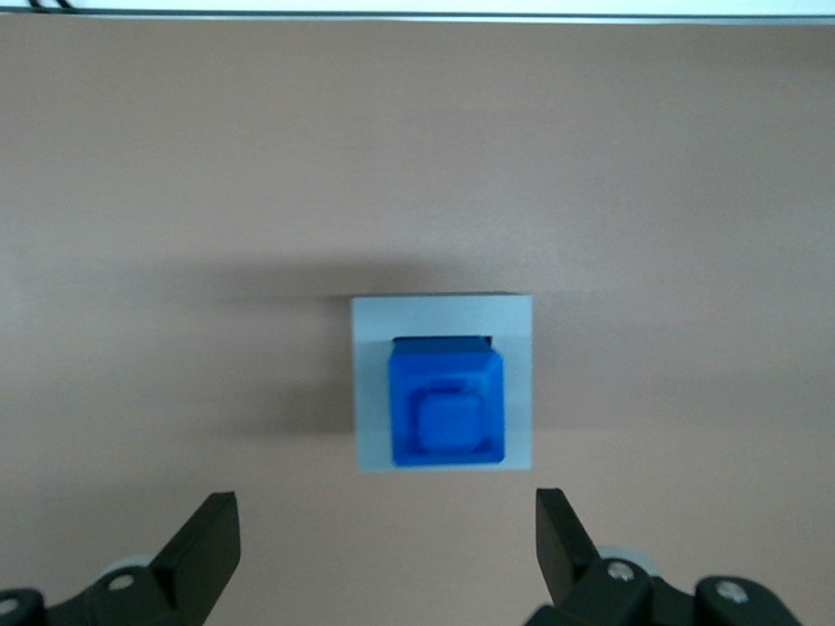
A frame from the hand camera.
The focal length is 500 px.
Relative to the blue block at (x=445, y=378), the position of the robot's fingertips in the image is lower.
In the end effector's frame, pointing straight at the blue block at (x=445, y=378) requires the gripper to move up.
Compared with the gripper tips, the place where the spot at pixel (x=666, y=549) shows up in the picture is lower.
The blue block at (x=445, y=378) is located 57 mm from the end effector's fingertips.
